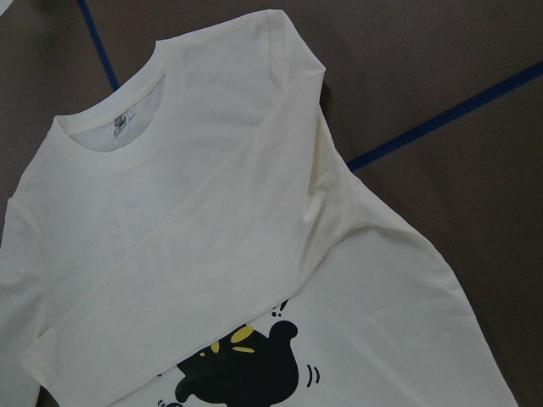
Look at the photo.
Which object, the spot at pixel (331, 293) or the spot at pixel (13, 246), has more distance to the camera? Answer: the spot at pixel (13, 246)
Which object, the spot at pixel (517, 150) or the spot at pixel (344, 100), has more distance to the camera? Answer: the spot at pixel (344, 100)
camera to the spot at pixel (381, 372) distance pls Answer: around 35.1 cm
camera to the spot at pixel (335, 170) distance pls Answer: around 35.3 cm
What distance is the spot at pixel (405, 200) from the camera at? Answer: around 34.4 cm
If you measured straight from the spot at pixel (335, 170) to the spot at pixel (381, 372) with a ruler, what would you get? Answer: around 18.6 cm
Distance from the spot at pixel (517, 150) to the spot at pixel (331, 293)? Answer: around 19.7 cm
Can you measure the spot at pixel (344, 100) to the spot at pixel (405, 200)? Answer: around 10.7 cm
